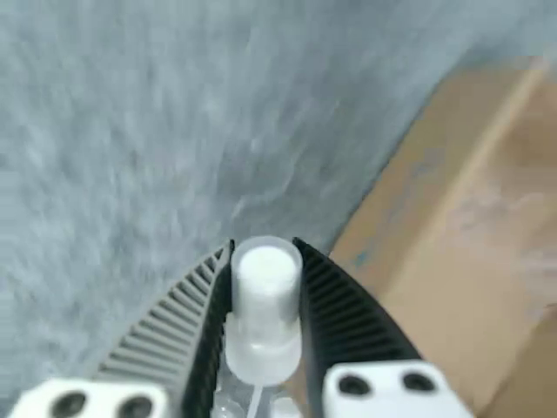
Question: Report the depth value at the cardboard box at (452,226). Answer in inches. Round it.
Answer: about 8 in

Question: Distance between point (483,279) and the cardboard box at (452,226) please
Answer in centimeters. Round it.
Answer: about 4 cm

